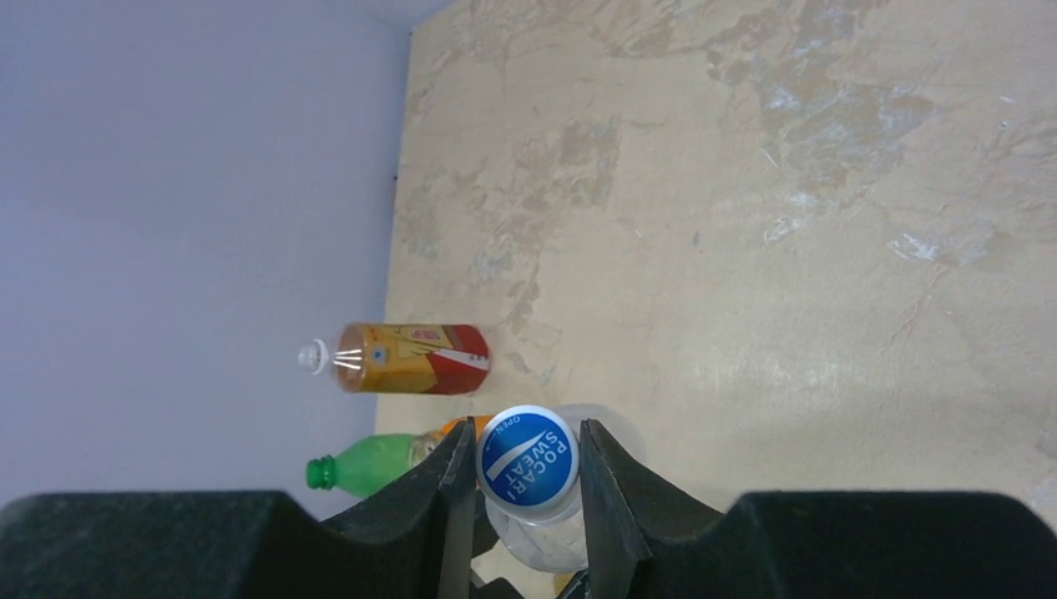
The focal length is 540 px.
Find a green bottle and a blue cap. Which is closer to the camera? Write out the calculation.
Green bottle: at (375, 461), depth ≈ 51.4 cm
Blue cap: at (526, 446), depth ≈ 12.3 cm
Comparison: 12.3 < 51.4
Answer: blue cap
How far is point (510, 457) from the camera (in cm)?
12.3
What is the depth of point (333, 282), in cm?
72.6
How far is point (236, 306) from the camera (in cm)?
64.8
